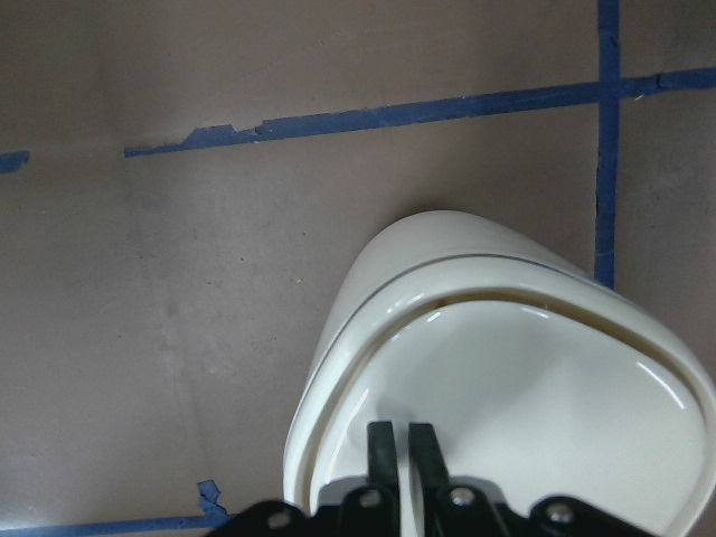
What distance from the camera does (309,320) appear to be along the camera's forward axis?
0.294 metres

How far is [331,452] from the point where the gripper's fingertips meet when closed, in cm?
2.1

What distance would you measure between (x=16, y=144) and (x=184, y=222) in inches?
3.79

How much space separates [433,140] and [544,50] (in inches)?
2.64

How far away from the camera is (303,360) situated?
0.988 ft

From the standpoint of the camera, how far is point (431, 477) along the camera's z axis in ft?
0.412

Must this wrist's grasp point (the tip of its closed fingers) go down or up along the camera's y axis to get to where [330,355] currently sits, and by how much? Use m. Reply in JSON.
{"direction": "up", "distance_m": 0.032}

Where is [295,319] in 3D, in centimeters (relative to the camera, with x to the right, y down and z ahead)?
(-3.9, 3.1, 29.4)

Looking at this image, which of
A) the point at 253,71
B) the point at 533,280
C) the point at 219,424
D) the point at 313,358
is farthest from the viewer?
the point at 219,424

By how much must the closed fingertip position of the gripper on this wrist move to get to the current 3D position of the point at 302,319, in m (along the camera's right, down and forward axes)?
(-0.046, -0.029, 0.134)

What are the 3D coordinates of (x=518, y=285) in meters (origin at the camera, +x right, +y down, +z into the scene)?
(0.043, 0.006, 0.144)

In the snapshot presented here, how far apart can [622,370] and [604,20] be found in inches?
7.06

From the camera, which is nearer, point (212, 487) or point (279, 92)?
point (279, 92)

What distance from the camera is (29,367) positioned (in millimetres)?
310

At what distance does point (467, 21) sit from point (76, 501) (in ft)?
1.219

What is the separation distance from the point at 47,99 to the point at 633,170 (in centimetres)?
30.4

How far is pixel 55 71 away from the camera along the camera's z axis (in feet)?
0.859

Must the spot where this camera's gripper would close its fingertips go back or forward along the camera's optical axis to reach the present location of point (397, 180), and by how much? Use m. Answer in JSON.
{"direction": "forward", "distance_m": 0.111}

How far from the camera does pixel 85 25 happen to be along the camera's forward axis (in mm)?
255

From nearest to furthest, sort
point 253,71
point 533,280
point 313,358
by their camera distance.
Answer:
point 533,280, point 253,71, point 313,358

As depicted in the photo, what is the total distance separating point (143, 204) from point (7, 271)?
9.3 cm

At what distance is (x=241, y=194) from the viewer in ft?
0.903

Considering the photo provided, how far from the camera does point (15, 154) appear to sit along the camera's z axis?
0.901ft

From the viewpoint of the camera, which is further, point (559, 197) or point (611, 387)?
point (559, 197)

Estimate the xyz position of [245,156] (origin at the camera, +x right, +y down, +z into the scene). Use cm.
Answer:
(-6.2, -5.7, 27.0)

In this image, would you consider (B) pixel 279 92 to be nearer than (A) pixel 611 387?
No

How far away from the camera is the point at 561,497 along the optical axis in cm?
10.9
